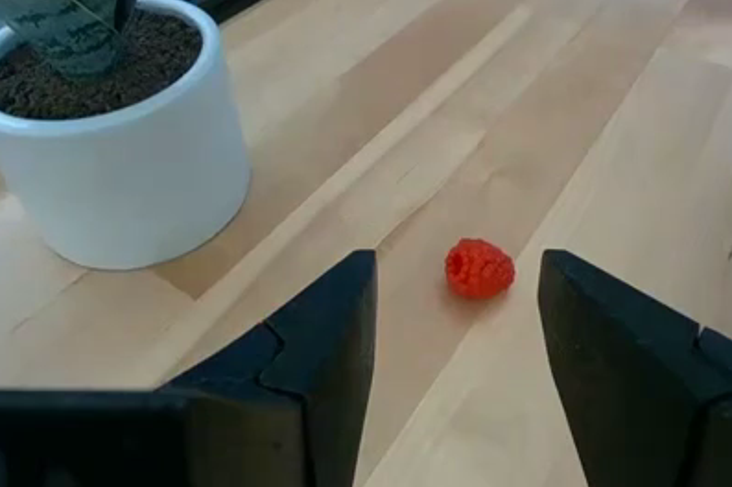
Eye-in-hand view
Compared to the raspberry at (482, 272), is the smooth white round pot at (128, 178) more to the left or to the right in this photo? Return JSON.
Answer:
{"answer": "left"}
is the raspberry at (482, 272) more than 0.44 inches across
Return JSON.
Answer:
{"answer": true}
